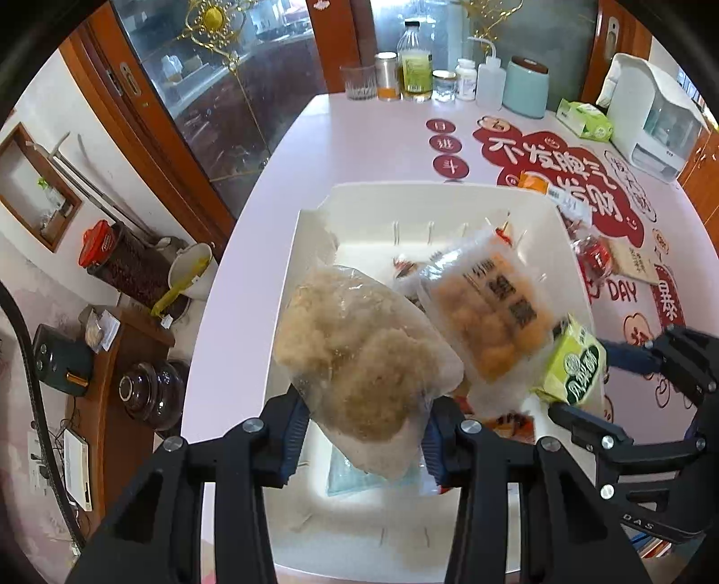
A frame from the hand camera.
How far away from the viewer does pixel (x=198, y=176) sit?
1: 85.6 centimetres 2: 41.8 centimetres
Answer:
1
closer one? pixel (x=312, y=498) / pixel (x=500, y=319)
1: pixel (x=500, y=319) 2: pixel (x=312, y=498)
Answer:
1
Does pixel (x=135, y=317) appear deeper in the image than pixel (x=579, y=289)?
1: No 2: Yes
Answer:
2
